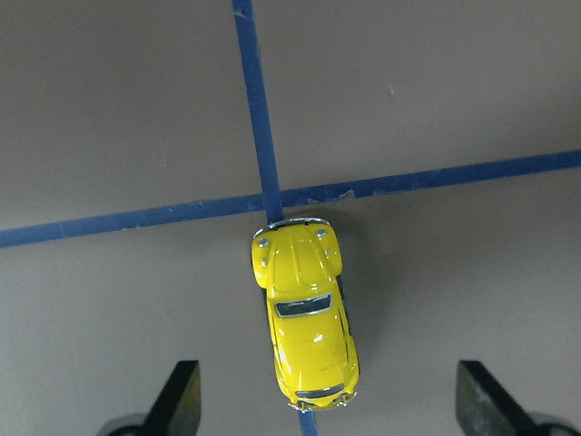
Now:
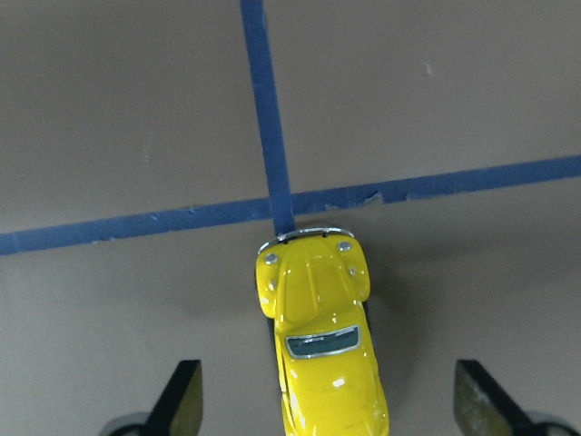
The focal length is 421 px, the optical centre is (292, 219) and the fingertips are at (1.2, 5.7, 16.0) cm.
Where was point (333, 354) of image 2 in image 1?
[311, 314]
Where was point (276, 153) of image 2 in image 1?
[268, 158]
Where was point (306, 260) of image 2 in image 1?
[290, 243]
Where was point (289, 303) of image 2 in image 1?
[277, 277]
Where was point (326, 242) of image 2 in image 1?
[307, 230]
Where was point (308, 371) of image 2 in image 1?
[291, 328]
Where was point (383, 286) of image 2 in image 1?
[354, 262]
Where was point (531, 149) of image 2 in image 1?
[476, 152]
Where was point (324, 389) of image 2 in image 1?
[304, 340]
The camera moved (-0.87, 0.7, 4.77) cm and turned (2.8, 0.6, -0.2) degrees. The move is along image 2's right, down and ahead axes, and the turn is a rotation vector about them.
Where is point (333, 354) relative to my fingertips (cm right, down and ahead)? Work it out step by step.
Match in image 1: (311, 314)
Lens distortion: small
With the camera's turn undone = (311, 314) rotated by (-2.8, -0.6, 0.2) degrees = (306, 336)
Disparity in x = 306 - 333 = -27 px
Pixels from centre = 306 - 292 = 14 px
Depth = (focal length * move right - pixels from centre * move ahead) / disparity = (421 * (-0.87) - 14 * 4.77) / (-27) = (-366.27 - 66.78) / (-27) = -433.05 / (-27) = 16.0 cm
Right of the camera = (x - centre x) * depth / focal length = (333 - 292) * 16.0 / 421 = 1.6 cm
Down from the camera = (y - centre y) * depth / focal length = (354 - 219) * 16.0 / 421 = 5.1 cm
From the fingertips = (right, down, depth) - fingertips = (1.6, 5.1, 16.0) - (1.2, 5.7, 16.0) = (0.4, -0.6, 0.0) cm
Would the fingertips close on that exact spot? yes
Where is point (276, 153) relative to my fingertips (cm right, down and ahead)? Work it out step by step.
Match in image 1: (268, 158)
Lens distortion: small
With the camera's turn undone = (268, 158) rotated by (-2.8, -0.6, 0.2) degrees = (264, 179)
Disparity in y = 179 - 153 = 26 px
Pixels from centre = 179 - 219 = -40 px
Depth = (focal length * move down - pixels from centre * move ahead) / disparity = (421 * 0.7 - (-40) * 4.77) / 26 = (294.7 - (-190.8)) / 26 = 485.5 / 26 = 18.7 cm
Right of the camera = (x - centre x) * depth / focal length = (276 - 292) * 18.7 / 421 = -0.7 cm
Down from the camera = (y - centre y) * depth / focal length = (153 - 219) * 18.7 / 421 = -2.9 cm
From the fingertips = (right, down, depth) - fingertips = (-0.7, -2.9, 18.7) - (1.2, 5.7, 16.0) = (-1.9, -8.6, 2.7) cm
Would the fingertips close on that exact spot? no
